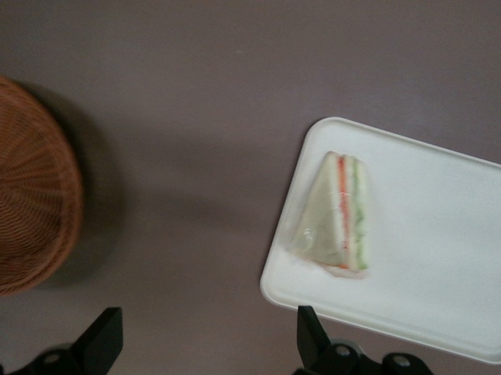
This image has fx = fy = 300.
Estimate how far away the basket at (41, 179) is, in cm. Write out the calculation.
Actual span ~ 22.0 cm
Edge pixels: (41, 105), (41, 281)
Span in pixels = 281 - 105 = 176 px
Depth = focal length * actual span / span in pixels = 300 * 22.0 / 176 = 37.5 cm
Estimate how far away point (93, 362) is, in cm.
11.1
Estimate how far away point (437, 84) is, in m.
0.37
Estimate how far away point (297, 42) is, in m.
0.37
